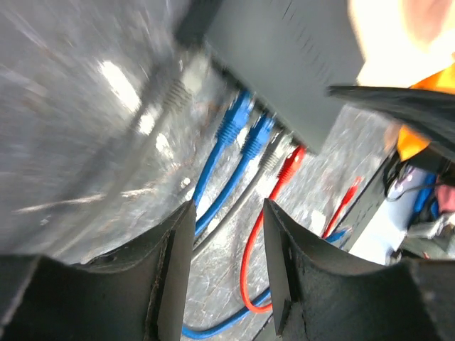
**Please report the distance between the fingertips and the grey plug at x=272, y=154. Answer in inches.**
Approximately 3.1 inches.

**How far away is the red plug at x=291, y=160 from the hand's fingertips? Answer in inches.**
Approximately 4.2 inches.

